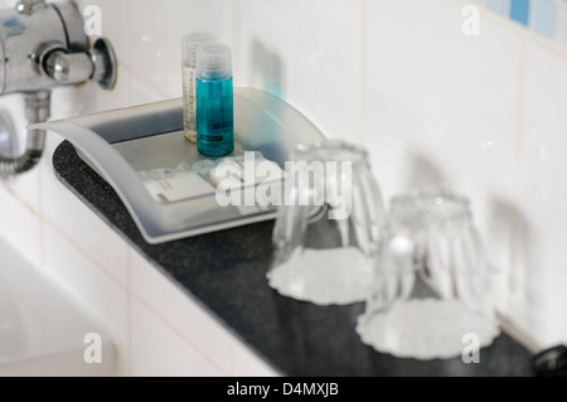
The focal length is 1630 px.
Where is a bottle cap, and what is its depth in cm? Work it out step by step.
Position in the image: (213, 62)
Edges: (213, 43), (214, 78)
Size in the image = √((214 − 213)² + (78 − 43)²) = 35 px
Physical size ≈ 2.6 cm
Distance from the camera = focal length × physical size / size in the image = 1630 × 2.6 / 35 = 121.1 cm
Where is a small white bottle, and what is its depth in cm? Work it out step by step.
Position in the image: (190, 80)
Edges: (187, 139), (195, 32)
Size in the image = √((195 − 187)² + (139 − 32)²) = 107 px
Physical size ≈ 8.2 cm
Distance from the camera = focal length × physical size / size in the image = 1630 × 8.2 / 107 = 124.9 cm
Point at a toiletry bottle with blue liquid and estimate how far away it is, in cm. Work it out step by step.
Position in the image: (214, 100)
Edges: (213, 43), (216, 155)
Size in the image = √((216 − 213)² + (155 − 43)²) = 112 px
Physical size ≈ 8.3 cm
Distance from the camera = focal length × physical size / size in the image = 1630 × 8.3 / 112 = 120.8 cm
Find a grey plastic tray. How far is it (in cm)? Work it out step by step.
Position in the image: (171, 155)
Edges: (33, 127), (323, 137)
Size in the image = √((323 − 33)² + (137 − 127)²) = 290 px
Physical size ≈ 21.7 cm
Distance from the camera = focal length × physical size / size in the image = 1630 × 21.7 / 290 = 122.0 cm
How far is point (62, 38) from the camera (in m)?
1.54
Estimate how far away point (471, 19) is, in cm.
105.0
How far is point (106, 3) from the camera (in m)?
1.51
